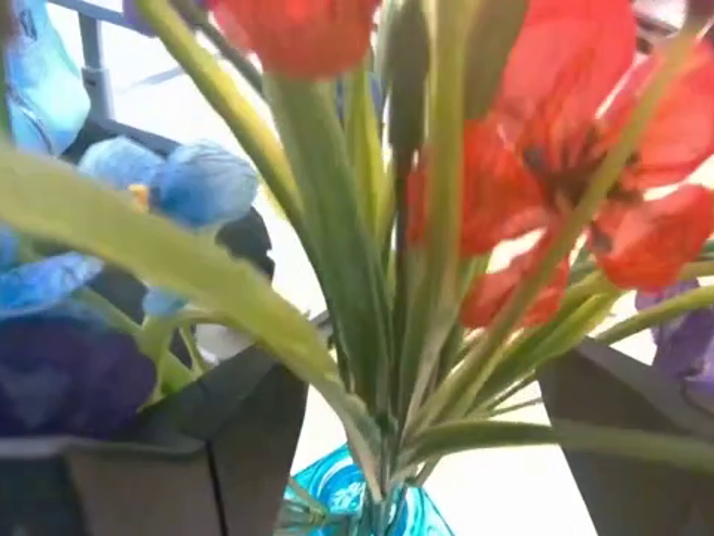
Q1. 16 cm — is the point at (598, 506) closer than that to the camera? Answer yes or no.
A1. Yes

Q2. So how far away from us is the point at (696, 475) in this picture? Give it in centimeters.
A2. Roughly 5.9 cm

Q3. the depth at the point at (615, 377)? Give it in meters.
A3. Roughly 0.075 m

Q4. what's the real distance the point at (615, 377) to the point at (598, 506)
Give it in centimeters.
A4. Roughly 2.5 cm

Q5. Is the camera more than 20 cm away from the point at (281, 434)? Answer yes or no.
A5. No

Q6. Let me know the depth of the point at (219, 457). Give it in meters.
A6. Roughly 0.061 m

